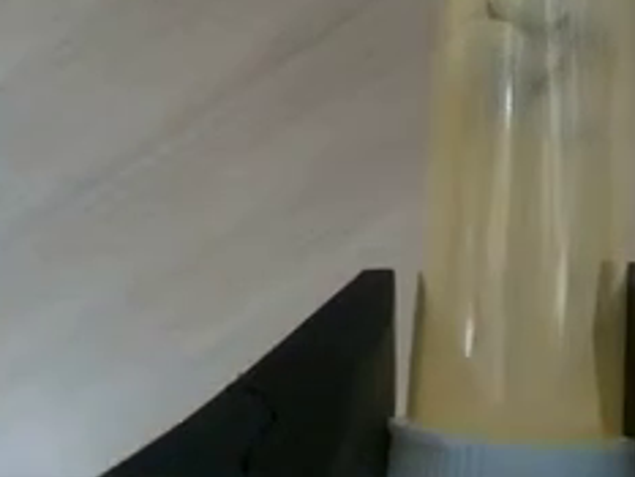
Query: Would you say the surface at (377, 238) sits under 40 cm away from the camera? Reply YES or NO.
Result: YES.
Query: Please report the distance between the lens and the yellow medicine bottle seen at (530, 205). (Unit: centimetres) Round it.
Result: Around 9 cm.
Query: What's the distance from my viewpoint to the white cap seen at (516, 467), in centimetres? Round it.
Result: Approximately 8 cm.
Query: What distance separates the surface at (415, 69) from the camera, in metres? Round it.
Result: Its depth is about 0.13 m.
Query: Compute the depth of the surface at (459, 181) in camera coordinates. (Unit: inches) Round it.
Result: Roughly 4 in.
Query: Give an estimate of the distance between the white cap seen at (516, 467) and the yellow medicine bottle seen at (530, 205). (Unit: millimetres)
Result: About 26 mm.
